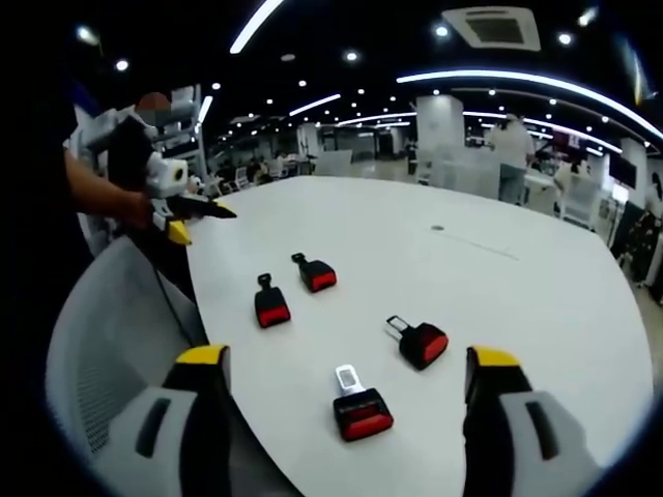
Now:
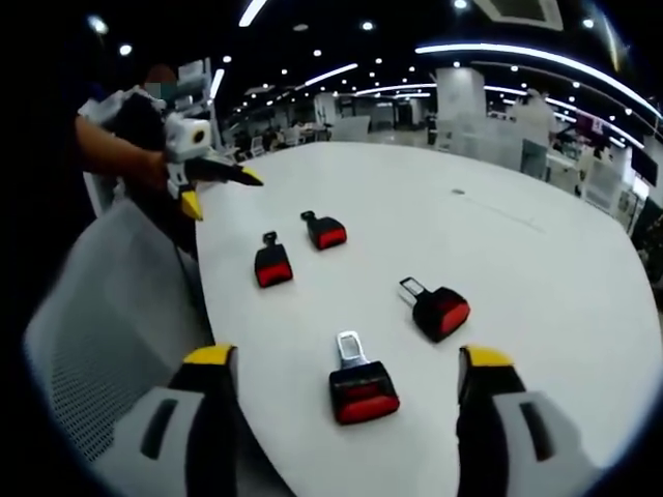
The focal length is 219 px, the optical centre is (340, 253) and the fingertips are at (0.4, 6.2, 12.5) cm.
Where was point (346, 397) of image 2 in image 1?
[349, 418]
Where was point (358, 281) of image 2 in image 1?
[350, 320]
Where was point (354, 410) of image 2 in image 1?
[356, 428]
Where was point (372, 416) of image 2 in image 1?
[371, 432]
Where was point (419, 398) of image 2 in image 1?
[410, 415]
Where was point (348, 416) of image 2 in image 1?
[351, 434]
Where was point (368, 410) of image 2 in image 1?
[367, 428]
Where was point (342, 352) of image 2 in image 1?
[341, 383]
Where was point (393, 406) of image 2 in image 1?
[388, 423]
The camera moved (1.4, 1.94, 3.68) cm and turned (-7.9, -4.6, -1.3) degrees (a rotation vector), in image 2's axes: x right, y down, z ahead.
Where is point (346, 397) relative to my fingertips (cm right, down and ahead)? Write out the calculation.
In image 1: (349, 418)
Lens distortion: too large to triangulate
Estimated depth ≈ 13.9 cm
Right of the camera ≈ 0.5 cm
Down from the camera ≈ 10.8 cm
From the fingertips = (right, down, depth) - fingertips = (0.5, 10.8, 13.9) - (0.4, 6.2, 12.5) = (0.1, 4.6, 1.4) cm
Between the fingers? no
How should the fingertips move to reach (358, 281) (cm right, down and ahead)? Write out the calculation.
In image 1: (350, 320)
Lens distortion: small
With the camera's turn undone = (350, 320) rotated by (7.9, 4.6, 1.3) degrees = (366, 289)
Parallax in x = 366 - 358 = 8 px, too small to triangulate
Estimated depth ≈ 28.3 cm
Right of the camera ≈ 2.5 cm
Down from the camera ≈ 3.6 cm
From the fingertips = (right, down, depth) - fingertips = (2.5, 3.6, 28.3) - (0.4, 6.2, 12.5) = (2.1, -2.6, 15.8) cm
Between the fingers? no
